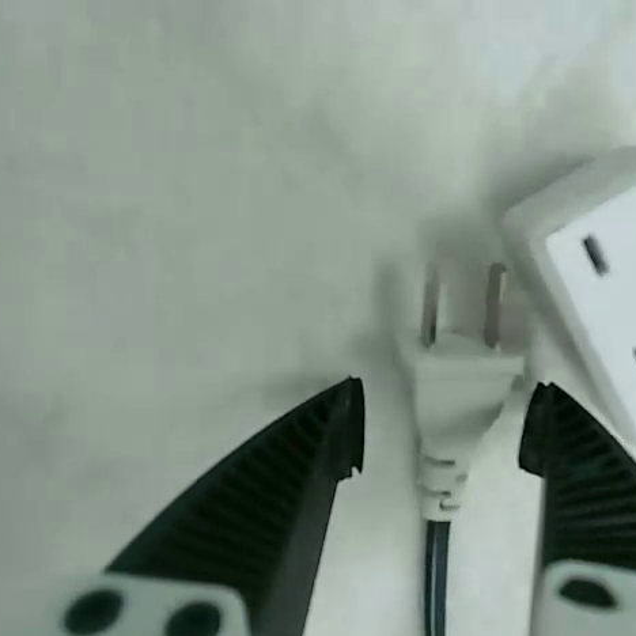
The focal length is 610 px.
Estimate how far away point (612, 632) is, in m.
0.07
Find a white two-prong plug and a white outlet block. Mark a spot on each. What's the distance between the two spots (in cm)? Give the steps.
White two-prong plug: pixel (464, 374), depth ≈ 11.7 cm
White outlet block: pixel (614, 241), depth ≈ 9.8 cm
Gap in the image plane ≈ 3.2 cm
Depth gap = 11.7 − 9.8 = 1.9 cm
Total distance = √(gap in the image plane² + depth gap²) = √(3.2² + 1.9²) = 3.7 cm
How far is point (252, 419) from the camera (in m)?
0.12
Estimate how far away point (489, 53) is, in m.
0.12
